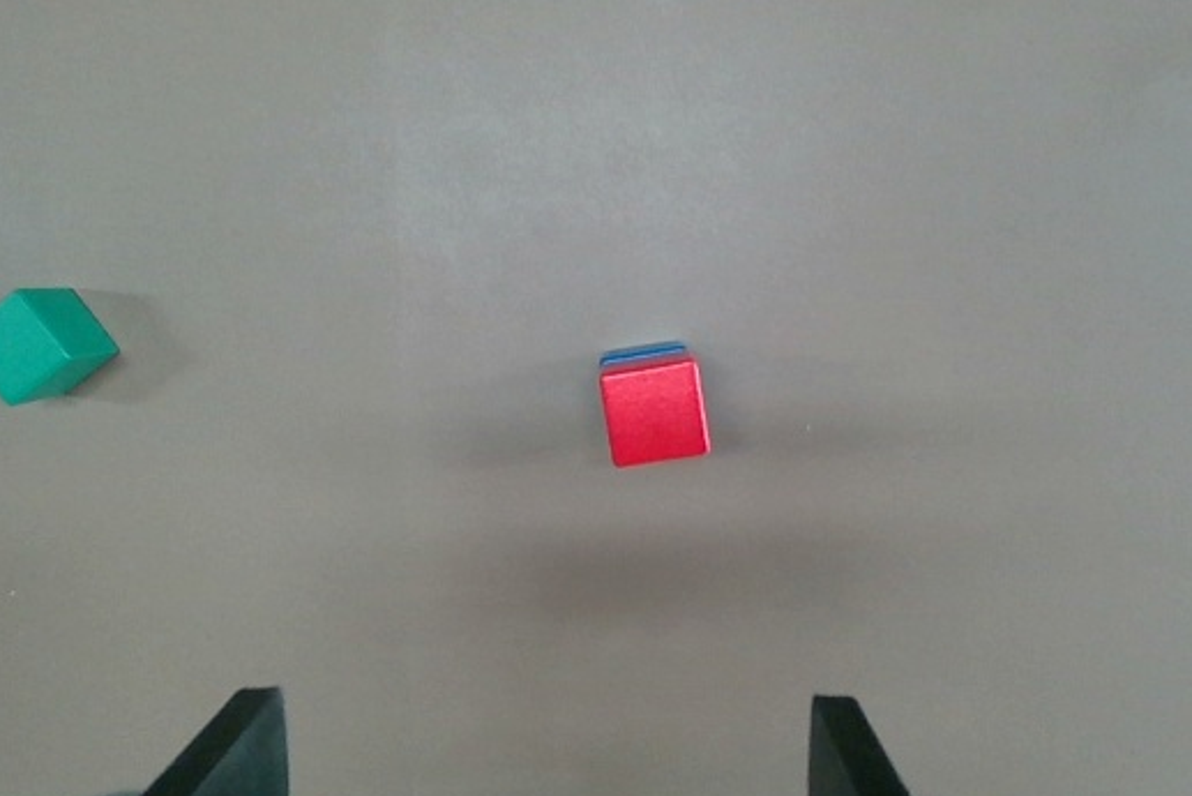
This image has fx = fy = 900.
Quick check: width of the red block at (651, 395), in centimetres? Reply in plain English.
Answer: Maybe 5.0 cm.
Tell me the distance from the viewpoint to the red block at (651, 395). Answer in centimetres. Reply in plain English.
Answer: I'd say 46.1 cm.
